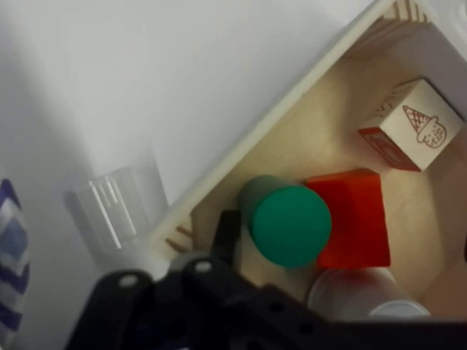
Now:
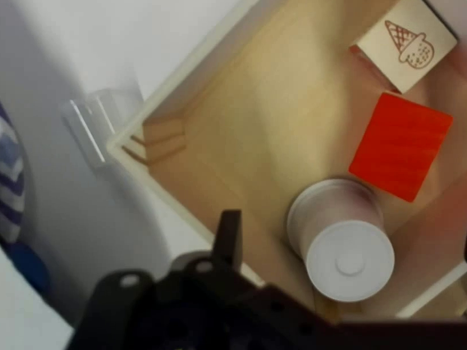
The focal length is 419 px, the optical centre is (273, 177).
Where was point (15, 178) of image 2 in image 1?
[19, 272]
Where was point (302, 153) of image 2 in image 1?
hidden
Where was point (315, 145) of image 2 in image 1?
hidden
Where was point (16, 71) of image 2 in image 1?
[12, 152]
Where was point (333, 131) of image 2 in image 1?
hidden
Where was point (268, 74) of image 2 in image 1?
[284, 154]
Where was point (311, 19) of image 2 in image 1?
[323, 105]
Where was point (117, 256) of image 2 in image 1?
out of view
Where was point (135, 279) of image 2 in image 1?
on the gripper
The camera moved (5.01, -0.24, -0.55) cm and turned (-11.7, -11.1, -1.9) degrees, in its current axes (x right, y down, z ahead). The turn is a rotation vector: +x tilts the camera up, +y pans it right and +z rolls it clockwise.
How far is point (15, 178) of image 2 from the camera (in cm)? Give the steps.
Match in image 1: (19, 272)
Lens distortion: small
Corrected for the turn = (19, 272) rotated by (11.7, 11.1, 1.9) degrees = (122, 174)
Parallax in x = 122 − 15 = 107 px
Pixels from centre = 122 − 273 = -151 px
Depth = (focal length × move right − pixels from centre × move ahead) ÷ parallax = (419 × 5.01 − (-151) × (-0.55)) ÷ 107 = (2099.19 − 83.05) ÷ 107 = 2016.14 ÷ 107 = 18.8 cm
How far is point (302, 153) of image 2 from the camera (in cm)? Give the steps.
Match in image 1: hidden, so can't triangulate
Estimated depth ≈ 21.8 cm
